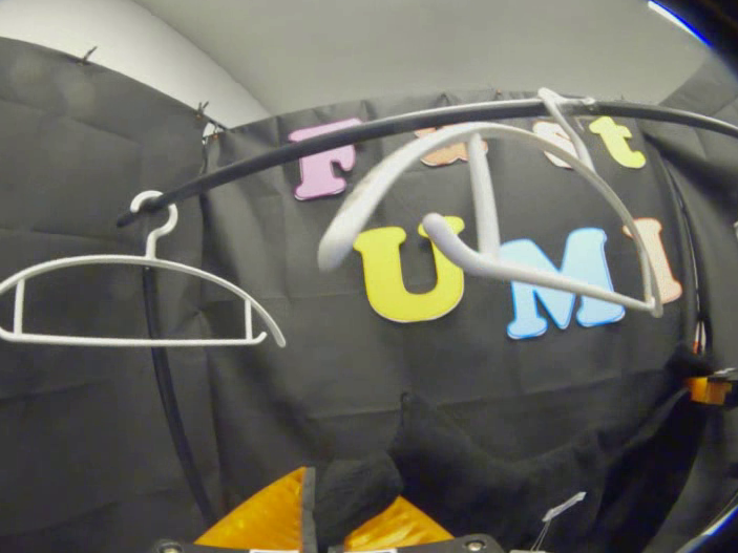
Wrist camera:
<question>how far away is pixel x=354, y=176 from the camera in this shot
(a) 1095 mm
(b) 1727 mm</question>
<answer>(a) 1095 mm</answer>
<question>Please tell me the depth of pixel x=155, y=66 as seen from the camera.
(a) 455 mm
(b) 924 mm
(c) 1317 mm
(d) 648 mm</question>
<answer>(c) 1317 mm</answer>
<question>between pixel x=185, y=461 and pixel x=287, y=294 which is further from camera
(a) pixel x=287, y=294
(b) pixel x=185, y=461</question>
<answer>(a) pixel x=287, y=294</answer>
<question>What's the 3D distance pixel x=354, y=176 to pixel x=550, y=330?
(a) 1185 mm
(b) 577 mm
(c) 827 mm</question>
<answer>(c) 827 mm</answer>
<question>If I'm looking through this camera, how far away is pixel x=416, y=211?
(a) 1652 mm
(b) 1030 mm</question>
<answer>(b) 1030 mm</answer>
<question>Estimate how far pixel x=287, y=294 lies from pixel x=252, y=288 in the physical scene.
(a) 115 mm
(b) 53 mm
(c) 541 mm
(d) 249 mm</question>
<answer>(a) 115 mm</answer>
<question>What's the as-the-crow-flies distance from pixel x=155, y=66 to pixel x=416, y=211?
(a) 4943 mm
(b) 1855 mm
(c) 3028 mm</question>
<answer>(b) 1855 mm</answer>
<question>Is pixel x=252, y=288 located more distant from the camera compared to pixel x=550, y=330?
(a) Yes
(b) No</question>
<answer>(a) Yes</answer>
